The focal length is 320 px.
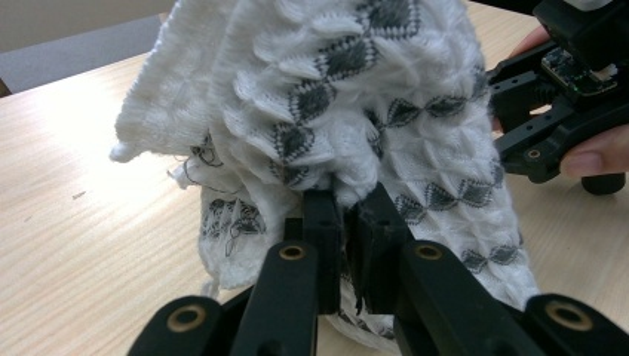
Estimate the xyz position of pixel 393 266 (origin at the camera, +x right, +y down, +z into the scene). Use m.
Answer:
(0.019, 0.021, 0.076)

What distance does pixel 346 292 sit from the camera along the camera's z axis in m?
0.106

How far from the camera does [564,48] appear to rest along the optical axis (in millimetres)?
169

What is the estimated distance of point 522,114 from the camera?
21.2 cm

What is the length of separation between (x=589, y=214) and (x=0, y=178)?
43.8 centimetres

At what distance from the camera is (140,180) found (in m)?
0.247

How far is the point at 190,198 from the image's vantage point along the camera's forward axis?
0.767ft

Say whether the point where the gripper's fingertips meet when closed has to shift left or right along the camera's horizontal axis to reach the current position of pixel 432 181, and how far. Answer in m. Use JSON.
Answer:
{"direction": "right", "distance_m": 0.027}

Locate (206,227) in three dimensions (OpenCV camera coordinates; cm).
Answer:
(-3.9, 1.8, 11.6)

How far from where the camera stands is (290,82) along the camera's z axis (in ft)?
0.263

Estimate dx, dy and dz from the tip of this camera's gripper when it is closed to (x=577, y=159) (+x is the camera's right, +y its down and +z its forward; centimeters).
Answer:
(12.4, -1.7, 4.9)

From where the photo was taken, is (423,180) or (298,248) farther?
(423,180)

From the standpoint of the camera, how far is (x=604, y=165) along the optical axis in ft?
0.522

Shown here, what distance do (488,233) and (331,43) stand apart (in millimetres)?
77

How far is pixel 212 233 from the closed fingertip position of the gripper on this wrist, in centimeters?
4.7

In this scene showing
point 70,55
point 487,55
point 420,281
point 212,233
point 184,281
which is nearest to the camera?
point 420,281

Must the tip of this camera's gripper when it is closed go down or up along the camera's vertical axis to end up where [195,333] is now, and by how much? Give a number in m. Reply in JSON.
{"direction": "down", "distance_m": 0.018}

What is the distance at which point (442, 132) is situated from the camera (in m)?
0.096

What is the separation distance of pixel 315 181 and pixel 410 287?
3.9cm

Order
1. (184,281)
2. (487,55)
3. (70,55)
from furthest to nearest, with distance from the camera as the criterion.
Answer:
1. (70,55)
2. (487,55)
3. (184,281)

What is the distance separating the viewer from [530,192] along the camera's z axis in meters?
0.236

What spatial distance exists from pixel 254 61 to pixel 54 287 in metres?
0.196

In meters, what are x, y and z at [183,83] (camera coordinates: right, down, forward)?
(-0.037, -0.026, 0.089)

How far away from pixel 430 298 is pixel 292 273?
2.6 centimetres

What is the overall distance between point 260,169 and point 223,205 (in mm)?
31

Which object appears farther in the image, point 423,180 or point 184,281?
point 184,281

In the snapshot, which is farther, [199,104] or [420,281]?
[199,104]
